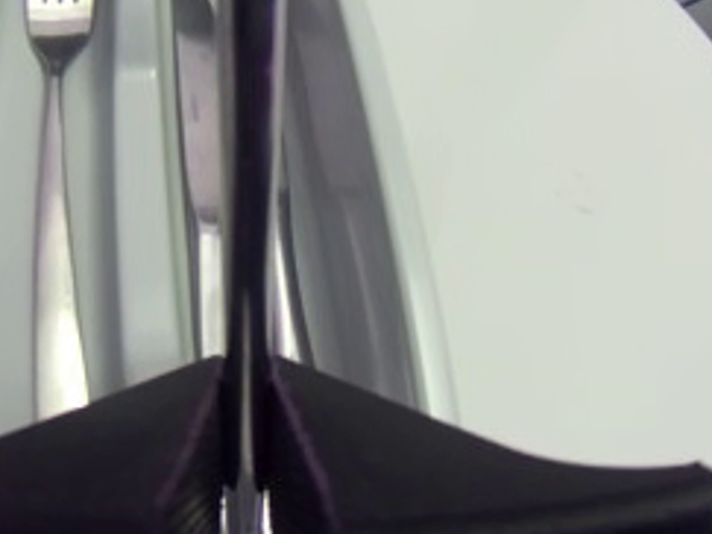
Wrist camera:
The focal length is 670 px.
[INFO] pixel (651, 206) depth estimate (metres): 0.271
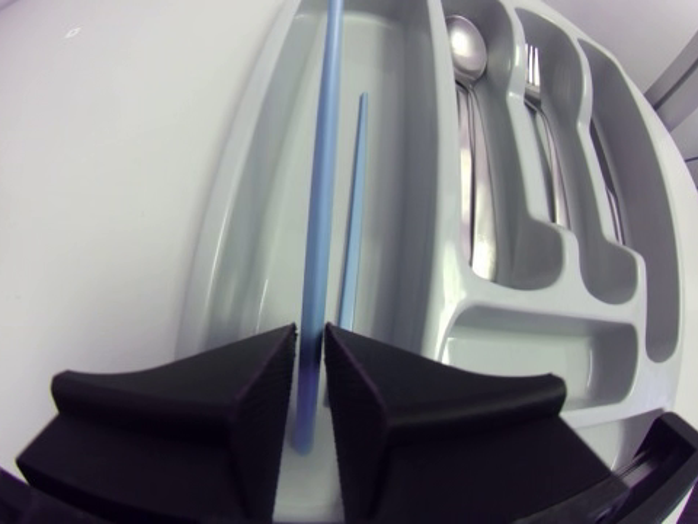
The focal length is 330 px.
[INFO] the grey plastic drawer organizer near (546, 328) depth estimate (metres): 0.134
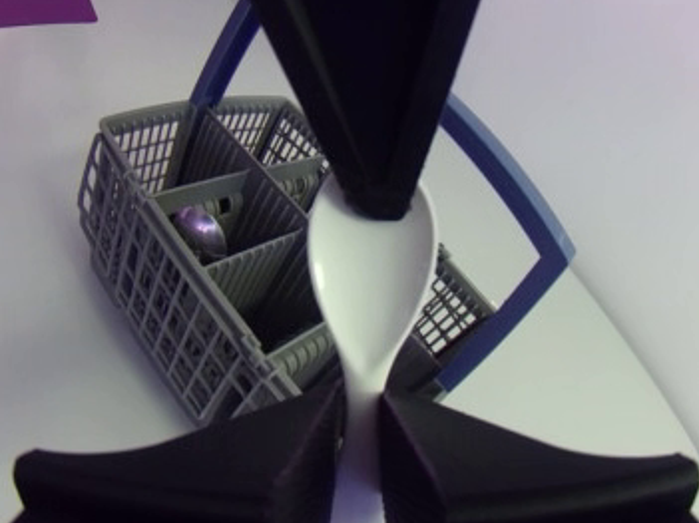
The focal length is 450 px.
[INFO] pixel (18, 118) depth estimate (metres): 0.331
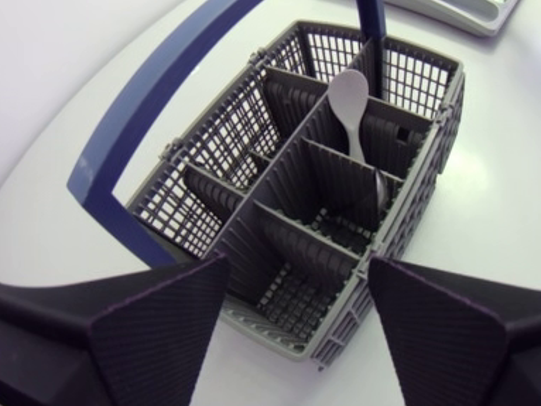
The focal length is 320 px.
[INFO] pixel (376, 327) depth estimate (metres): 0.233
